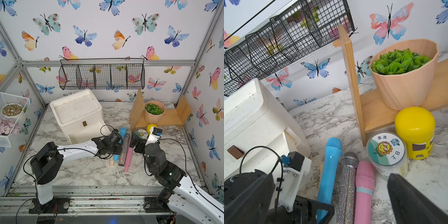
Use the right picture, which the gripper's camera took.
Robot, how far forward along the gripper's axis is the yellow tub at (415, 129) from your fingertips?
Something like 15.2 centimetres.

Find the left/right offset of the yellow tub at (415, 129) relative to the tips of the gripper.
17.9 centimetres right or so.

